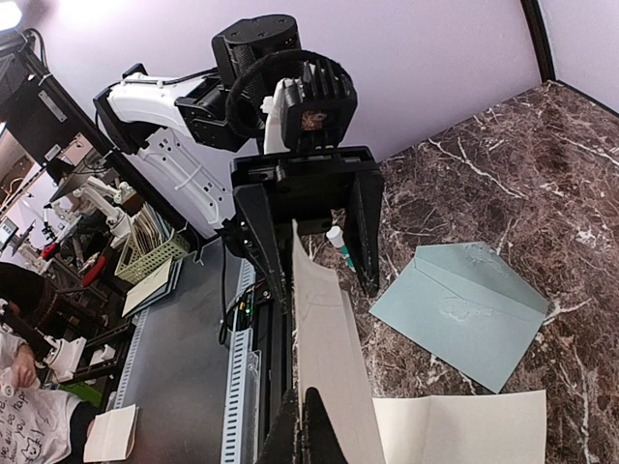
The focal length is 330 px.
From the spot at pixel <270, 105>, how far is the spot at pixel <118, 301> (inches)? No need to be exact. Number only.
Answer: 129
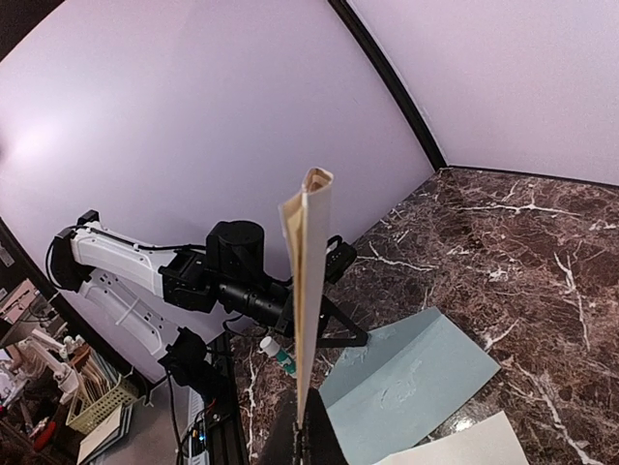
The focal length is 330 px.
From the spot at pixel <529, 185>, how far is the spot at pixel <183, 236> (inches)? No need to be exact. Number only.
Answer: 29
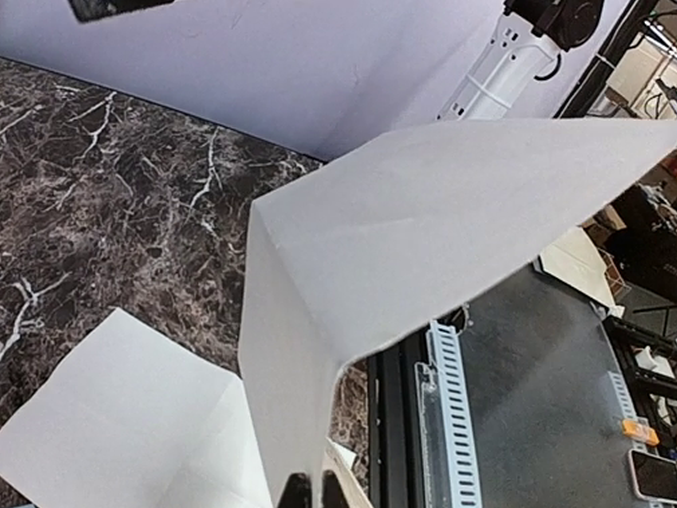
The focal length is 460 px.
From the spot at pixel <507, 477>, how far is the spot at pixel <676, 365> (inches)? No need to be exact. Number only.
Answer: 25
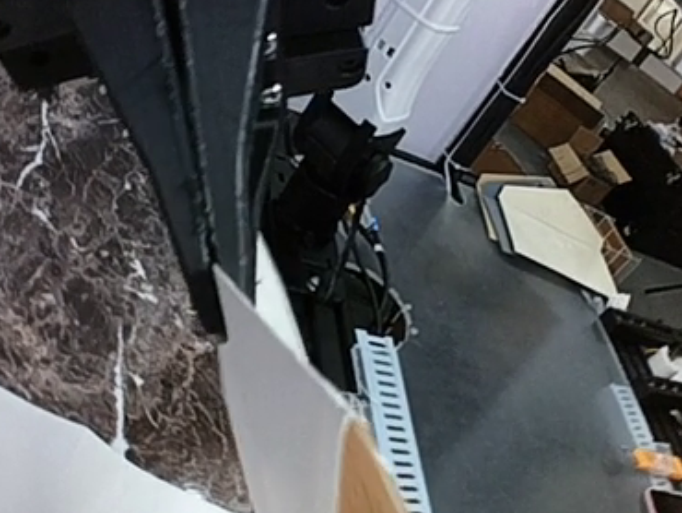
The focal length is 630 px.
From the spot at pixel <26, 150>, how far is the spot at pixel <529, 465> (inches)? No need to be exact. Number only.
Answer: 21
